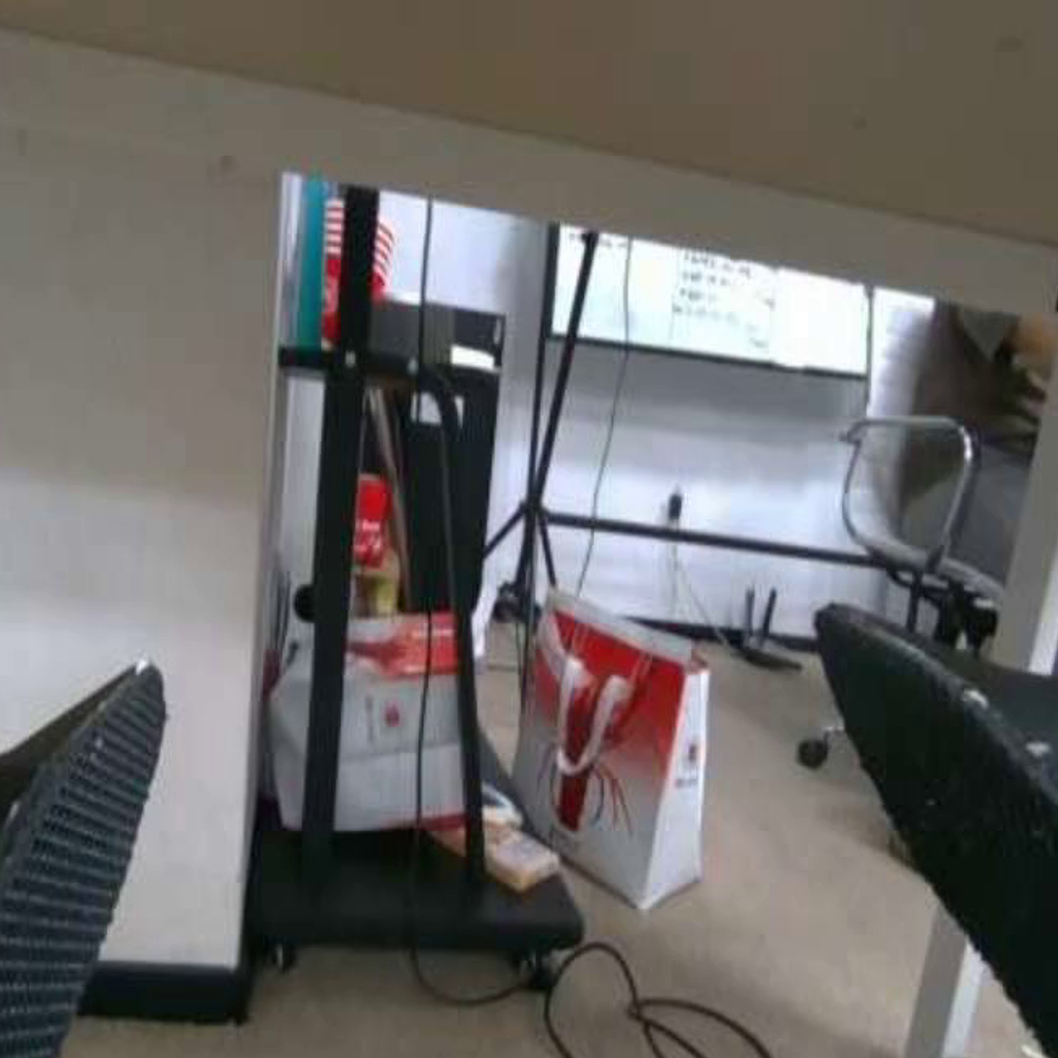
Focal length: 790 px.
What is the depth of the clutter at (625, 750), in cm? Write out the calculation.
True size ≈ 30.7 cm
Edge pixels: (517, 746), (705, 754)
Size in the image = √((705 - 517)² + (754 - 746)²) = 188 px
Distance = focal length · true size / size in the image = 790 · 30.7 / 188 = 129.0 cm
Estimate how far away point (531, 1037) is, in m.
0.91
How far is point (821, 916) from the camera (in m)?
1.26
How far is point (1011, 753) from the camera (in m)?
0.08
